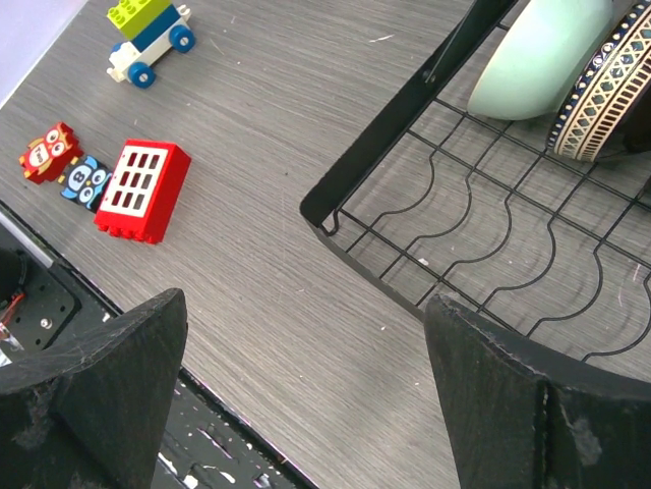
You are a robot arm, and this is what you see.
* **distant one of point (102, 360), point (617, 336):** point (617, 336)
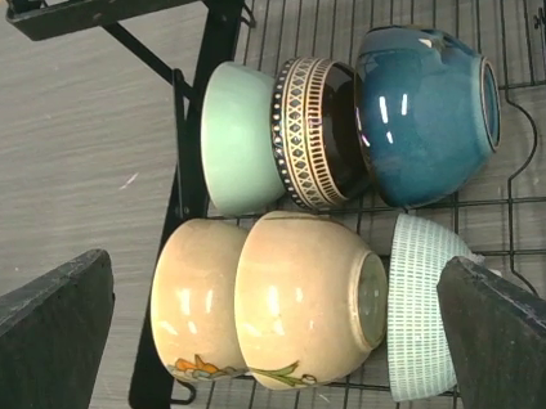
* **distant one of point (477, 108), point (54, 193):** point (54, 193)
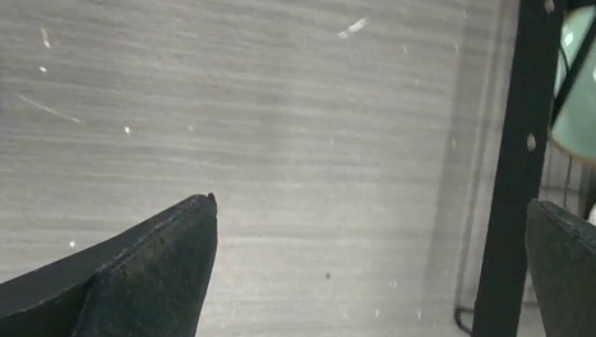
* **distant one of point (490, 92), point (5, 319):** point (490, 92)
